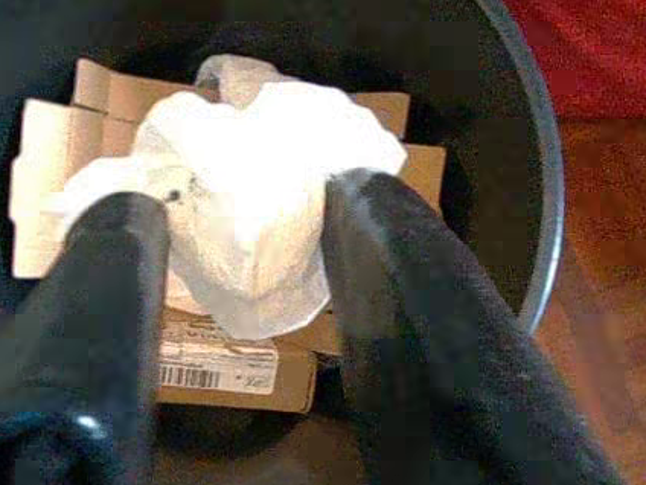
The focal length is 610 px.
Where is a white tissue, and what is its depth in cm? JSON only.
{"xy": [239, 176], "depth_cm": 9.8}
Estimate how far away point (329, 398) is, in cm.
37.3
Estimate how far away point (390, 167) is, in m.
0.10
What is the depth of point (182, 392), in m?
0.37
